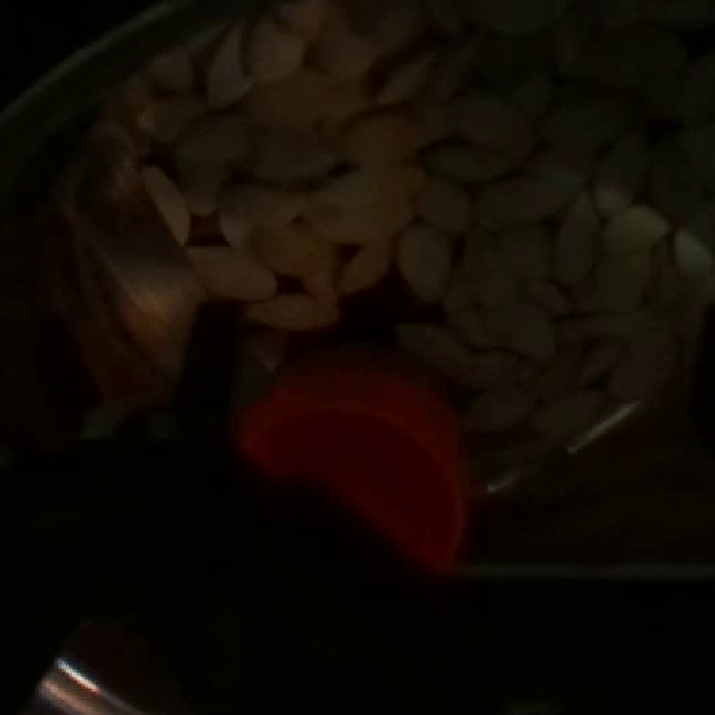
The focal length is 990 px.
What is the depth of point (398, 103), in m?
0.196
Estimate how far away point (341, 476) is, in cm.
22.0
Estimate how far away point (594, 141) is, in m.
0.205
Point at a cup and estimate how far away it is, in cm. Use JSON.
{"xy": [368, 448], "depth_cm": 21.5}
